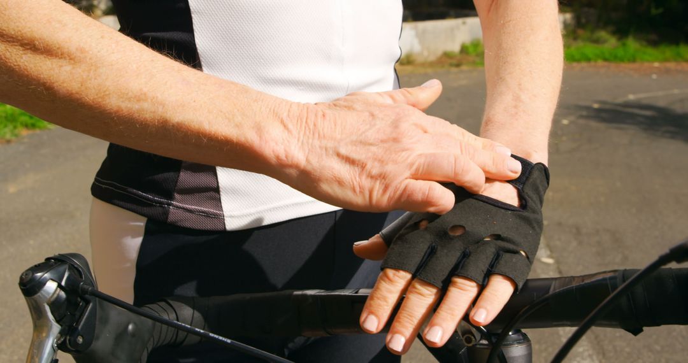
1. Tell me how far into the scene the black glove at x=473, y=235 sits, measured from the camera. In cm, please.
61.1 centimetres
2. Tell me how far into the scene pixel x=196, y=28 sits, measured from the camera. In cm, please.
67.4 centimetres
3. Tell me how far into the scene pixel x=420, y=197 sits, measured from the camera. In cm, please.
60.3 centimetres
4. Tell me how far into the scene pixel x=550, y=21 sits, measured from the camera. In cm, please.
77.7 centimetres
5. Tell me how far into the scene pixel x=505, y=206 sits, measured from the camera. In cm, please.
63.2 centimetres
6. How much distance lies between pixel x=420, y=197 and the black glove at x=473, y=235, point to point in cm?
4.0 centimetres
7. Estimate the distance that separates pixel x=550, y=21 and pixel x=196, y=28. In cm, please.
27.4 centimetres
